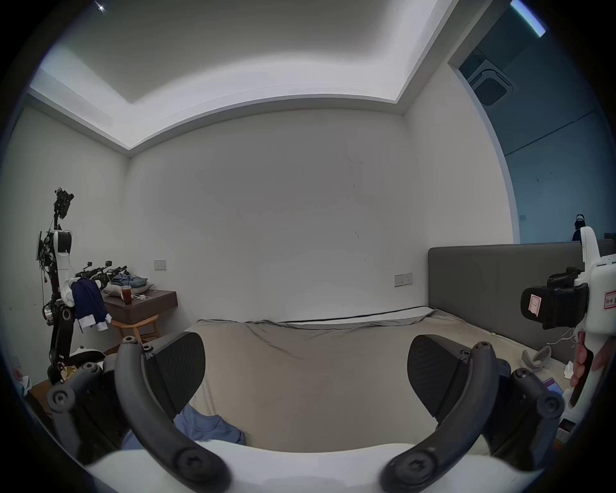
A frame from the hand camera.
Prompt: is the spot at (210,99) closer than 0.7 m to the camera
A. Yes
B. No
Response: B

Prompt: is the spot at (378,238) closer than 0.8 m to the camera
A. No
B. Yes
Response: A

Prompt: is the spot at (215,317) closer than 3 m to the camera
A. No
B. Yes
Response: B

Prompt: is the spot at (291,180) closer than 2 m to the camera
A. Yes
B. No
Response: A

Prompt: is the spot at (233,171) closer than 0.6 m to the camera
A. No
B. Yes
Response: A

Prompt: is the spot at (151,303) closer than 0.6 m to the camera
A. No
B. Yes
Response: A

